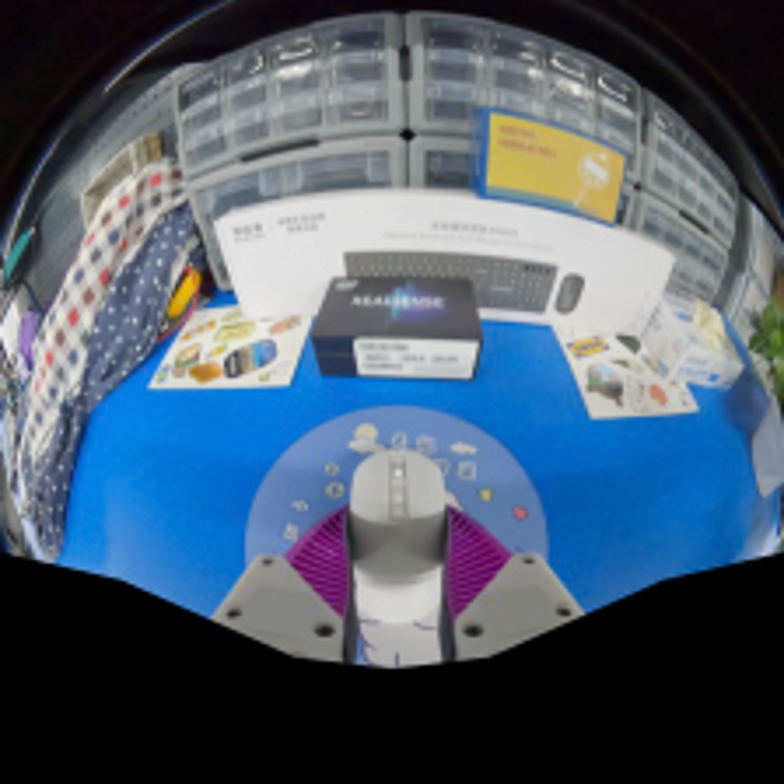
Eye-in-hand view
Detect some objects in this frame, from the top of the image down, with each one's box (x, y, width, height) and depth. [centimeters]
clear plastic drawer cabinet: [410, 136, 227, 88]; 24.8 cm
clear plastic drawer cabinet: [189, 140, 217, 147]; 25.9 cm
white keyboard box: [217, 189, 459, 147]; 28.5 cm
black RealSense box: [312, 276, 171, 102]; 25.1 cm
sticker sheet: [150, 304, 162, 84]; 32.2 cm
sticker sheet: [553, 326, 147, 94]; 27.5 cm

